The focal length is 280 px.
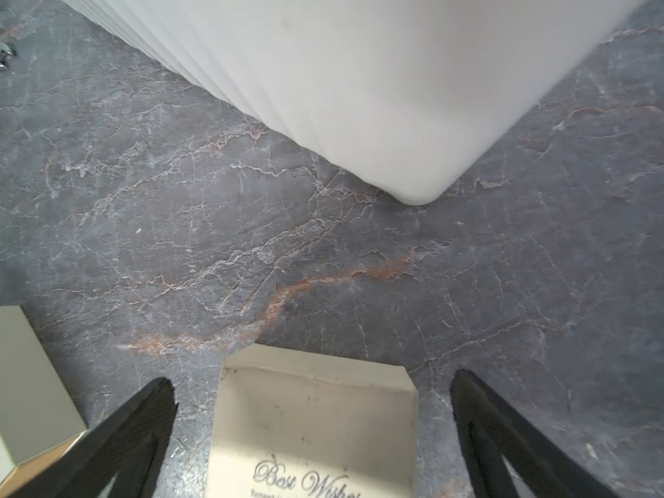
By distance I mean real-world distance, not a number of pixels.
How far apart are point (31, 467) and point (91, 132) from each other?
187 millimetres

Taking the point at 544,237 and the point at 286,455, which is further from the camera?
the point at 544,237

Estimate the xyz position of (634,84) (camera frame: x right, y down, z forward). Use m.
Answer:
(0.150, -0.077, 0.151)

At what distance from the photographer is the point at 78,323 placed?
0.529 ft

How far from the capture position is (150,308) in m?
0.159

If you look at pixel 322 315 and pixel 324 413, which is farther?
pixel 322 315

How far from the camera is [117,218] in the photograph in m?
0.169

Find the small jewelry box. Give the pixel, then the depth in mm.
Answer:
[313,431], 108 mm

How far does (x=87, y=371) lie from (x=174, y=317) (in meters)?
0.063

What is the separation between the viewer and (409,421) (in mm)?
106

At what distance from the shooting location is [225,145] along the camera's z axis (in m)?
0.169

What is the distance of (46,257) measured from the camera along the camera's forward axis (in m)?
0.171

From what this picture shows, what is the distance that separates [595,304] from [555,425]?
0.053 m

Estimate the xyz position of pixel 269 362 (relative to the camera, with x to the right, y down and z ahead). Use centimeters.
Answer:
(-2.7, 4.5, 11.7)

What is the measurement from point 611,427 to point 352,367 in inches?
4.39

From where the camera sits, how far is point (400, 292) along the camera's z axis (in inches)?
5.79

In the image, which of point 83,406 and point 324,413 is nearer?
point 324,413

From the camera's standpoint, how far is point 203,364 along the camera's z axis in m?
0.151
